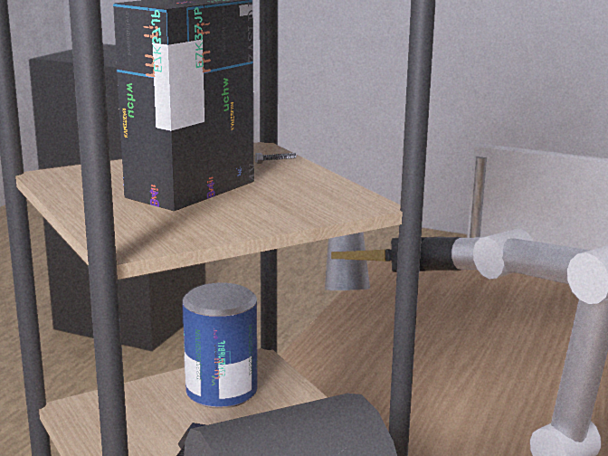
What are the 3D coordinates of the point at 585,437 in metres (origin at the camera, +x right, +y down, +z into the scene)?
(0.335, 0.249, 1.071)

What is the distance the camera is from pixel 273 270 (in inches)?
39.75

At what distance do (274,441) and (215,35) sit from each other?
341 millimetres

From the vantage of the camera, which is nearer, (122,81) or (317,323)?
(122,81)

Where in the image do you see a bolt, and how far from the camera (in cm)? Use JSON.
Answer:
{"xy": [273, 156], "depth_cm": 88.6}

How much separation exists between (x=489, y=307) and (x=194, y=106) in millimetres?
1143

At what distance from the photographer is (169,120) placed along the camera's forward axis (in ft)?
2.366

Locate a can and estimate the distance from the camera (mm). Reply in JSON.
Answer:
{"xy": [220, 345], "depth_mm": 893}

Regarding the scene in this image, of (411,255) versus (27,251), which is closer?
(411,255)

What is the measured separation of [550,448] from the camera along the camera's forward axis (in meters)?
1.070

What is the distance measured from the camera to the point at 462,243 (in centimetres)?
123.9

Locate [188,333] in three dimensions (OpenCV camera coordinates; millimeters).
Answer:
(-114, 104, 904)

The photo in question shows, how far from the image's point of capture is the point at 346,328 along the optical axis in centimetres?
166.4

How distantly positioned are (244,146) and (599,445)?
597 mm

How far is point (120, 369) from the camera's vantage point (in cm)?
65.7

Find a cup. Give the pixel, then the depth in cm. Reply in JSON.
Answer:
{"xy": [346, 269], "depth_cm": 136.9}

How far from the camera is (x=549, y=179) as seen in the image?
2248 mm

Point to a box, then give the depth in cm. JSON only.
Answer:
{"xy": [185, 99], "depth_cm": 72.8}

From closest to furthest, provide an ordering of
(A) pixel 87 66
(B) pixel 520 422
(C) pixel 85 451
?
(A) pixel 87 66, (C) pixel 85 451, (B) pixel 520 422

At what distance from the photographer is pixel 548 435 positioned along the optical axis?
3.505 feet

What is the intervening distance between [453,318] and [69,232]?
1122mm
